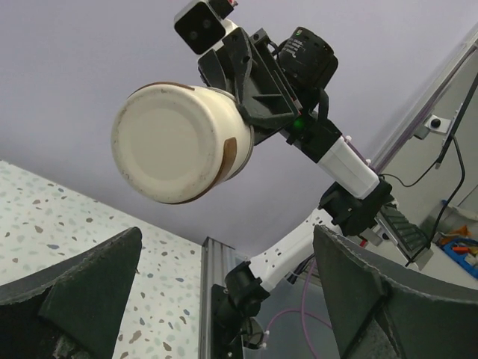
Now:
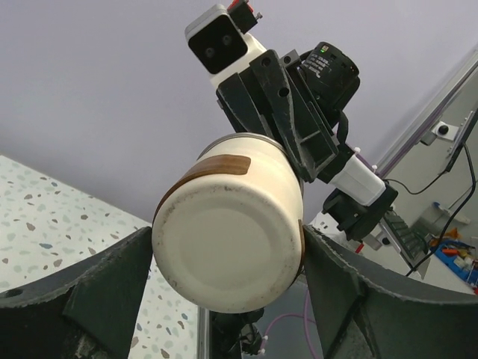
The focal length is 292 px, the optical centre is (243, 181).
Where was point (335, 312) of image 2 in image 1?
on the gripper
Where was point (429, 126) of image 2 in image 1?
[421, 120]
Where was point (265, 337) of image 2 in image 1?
[267, 332]
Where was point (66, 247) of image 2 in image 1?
[72, 247]
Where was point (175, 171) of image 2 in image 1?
hidden
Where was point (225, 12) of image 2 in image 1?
moved
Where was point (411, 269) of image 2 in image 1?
[409, 261]
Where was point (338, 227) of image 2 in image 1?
[333, 222]
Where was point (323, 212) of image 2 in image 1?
[319, 207]
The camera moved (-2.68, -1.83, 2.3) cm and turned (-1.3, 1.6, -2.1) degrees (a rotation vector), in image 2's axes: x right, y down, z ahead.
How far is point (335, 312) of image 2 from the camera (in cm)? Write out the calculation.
In image 1: it moves with the camera, so can't triangulate
Estimated depth ≈ 9.4 cm
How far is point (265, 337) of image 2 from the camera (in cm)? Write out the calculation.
In image 1: (267, 332)
Lens distortion: small
With the camera's turn undone = (267, 332) rotated by (1.3, -1.6, 2.1) degrees = (253, 324)
Parallax in y = 324 - 337 = -13 px
Pixels from centre = 324 - 181 = 143 px
Depth = (focal length × move down - pixels from centre × move ahead) / parallax = (292 × (-1.83) - 143 × 2.3) / (-13) = (-534.36 - 328.9) / (-13) = -863.26 / (-13) = 66.4 cm
